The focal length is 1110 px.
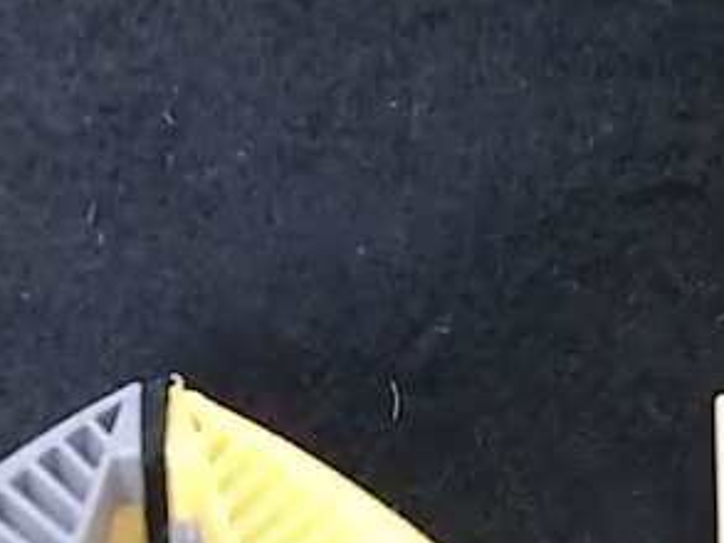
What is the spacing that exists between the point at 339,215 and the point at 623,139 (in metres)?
0.04

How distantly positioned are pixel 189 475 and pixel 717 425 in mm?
72

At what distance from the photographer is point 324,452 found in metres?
0.14

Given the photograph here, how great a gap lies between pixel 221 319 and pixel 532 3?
0.190 ft

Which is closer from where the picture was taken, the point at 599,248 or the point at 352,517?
the point at 352,517

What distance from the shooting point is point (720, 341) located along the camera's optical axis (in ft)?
0.49

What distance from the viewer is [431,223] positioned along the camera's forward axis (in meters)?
0.14

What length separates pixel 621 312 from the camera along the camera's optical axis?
147 millimetres

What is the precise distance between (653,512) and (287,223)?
0.194 ft

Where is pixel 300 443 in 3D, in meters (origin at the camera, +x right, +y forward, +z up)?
(-0.008, 0.140, -0.022)

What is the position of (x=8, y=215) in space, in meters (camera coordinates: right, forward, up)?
(-0.044, 0.137, 0.007)

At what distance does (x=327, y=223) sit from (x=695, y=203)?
4.8 cm

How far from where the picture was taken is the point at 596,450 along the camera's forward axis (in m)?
0.15

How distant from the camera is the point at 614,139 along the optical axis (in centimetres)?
14.8

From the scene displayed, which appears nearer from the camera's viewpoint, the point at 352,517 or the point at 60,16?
the point at 352,517

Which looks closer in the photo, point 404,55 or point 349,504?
point 349,504

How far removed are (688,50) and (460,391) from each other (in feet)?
0.18

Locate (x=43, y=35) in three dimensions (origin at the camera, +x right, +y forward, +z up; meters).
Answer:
(-0.040, 0.139, 0.030)

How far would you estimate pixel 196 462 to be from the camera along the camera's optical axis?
115 millimetres

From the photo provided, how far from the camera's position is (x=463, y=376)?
14.4 cm

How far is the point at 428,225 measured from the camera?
144 millimetres
